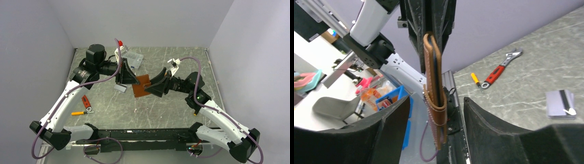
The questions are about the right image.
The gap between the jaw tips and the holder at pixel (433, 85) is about 44 millimetres.
